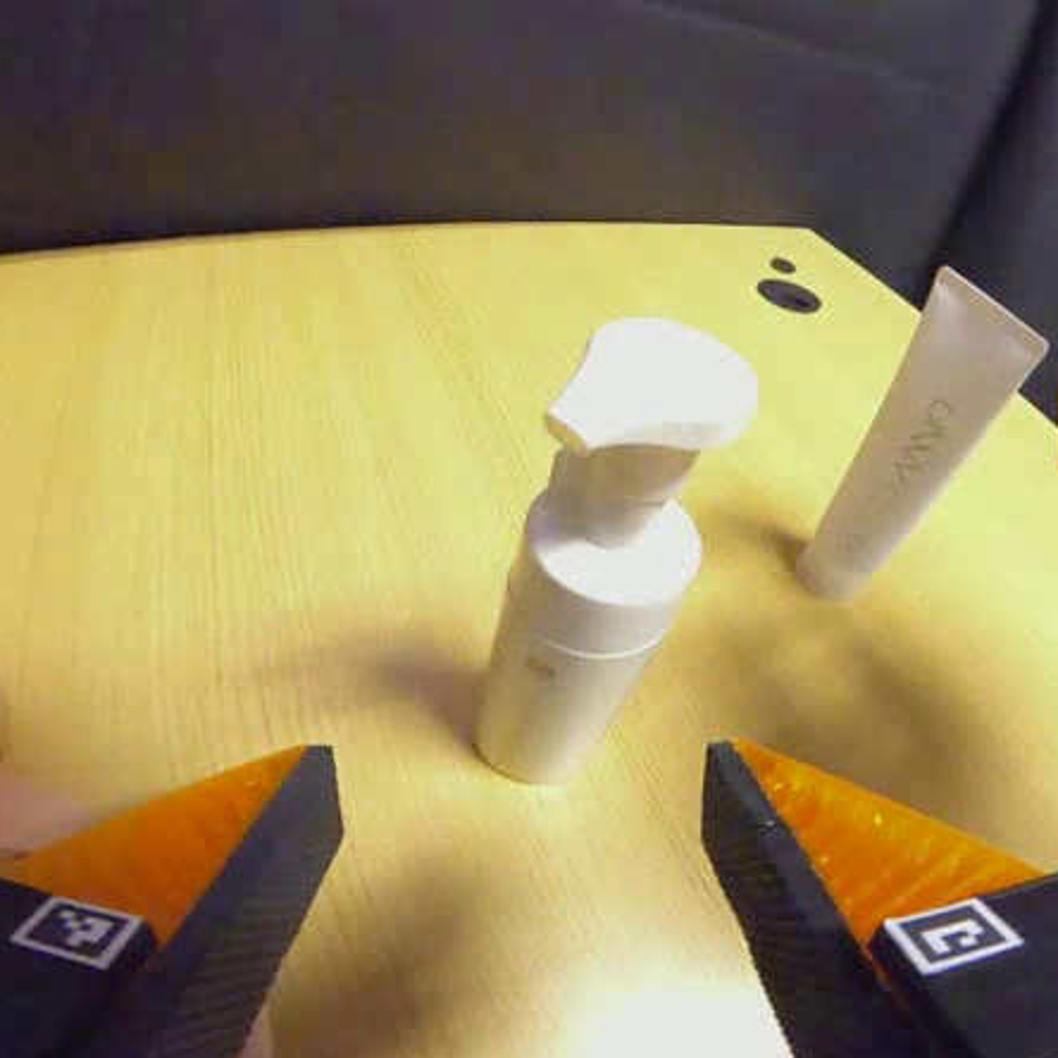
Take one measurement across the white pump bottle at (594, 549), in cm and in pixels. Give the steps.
Real size ≈ 4.2 cm
Endpoints: (527, 526), (689, 583)
Size in pixels = √((689 − 527)² + (583 − 526)²) = 172 px
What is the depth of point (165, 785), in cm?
21.7
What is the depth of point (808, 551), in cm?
35.6
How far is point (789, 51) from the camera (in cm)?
54.8
